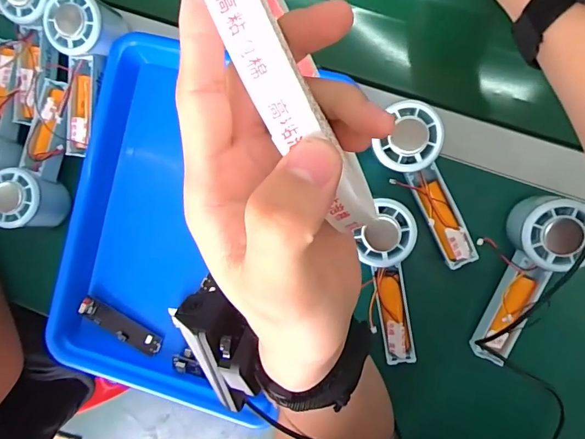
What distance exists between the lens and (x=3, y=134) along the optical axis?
0.430 metres

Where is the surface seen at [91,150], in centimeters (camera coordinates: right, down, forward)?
(-19.7, -6.8, 42.0)

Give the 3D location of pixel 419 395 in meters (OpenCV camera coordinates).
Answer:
(0.120, 0.166, 0.405)

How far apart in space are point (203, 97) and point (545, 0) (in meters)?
0.231

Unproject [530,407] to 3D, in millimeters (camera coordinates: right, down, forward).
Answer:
(220, 174, 396)

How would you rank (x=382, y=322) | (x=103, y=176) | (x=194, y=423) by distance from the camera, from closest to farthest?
(x=382, y=322) → (x=103, y=176) → (x=194, y=423)

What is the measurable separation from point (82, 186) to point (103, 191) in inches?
0.87

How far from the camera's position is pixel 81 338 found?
443 millimetres

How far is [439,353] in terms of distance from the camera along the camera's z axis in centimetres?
40.2

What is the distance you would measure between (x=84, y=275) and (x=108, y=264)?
2.9 centimetres

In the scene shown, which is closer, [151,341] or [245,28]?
[245,28]

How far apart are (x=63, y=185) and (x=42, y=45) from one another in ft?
0.457

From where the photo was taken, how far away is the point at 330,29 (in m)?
0.160

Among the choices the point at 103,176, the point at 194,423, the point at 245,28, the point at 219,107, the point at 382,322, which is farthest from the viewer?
the point at 194,423

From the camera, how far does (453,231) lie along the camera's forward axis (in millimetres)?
377

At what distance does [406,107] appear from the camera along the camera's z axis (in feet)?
1.158

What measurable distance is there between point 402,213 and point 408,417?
0.651 ft

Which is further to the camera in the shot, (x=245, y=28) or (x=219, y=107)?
(x=219, y=107)

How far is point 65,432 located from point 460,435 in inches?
47.17

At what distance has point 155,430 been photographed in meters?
1.226

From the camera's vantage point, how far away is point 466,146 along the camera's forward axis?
0.485m

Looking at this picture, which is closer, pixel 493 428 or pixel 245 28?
pixel 245 28

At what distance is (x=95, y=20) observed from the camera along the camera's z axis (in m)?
0.396
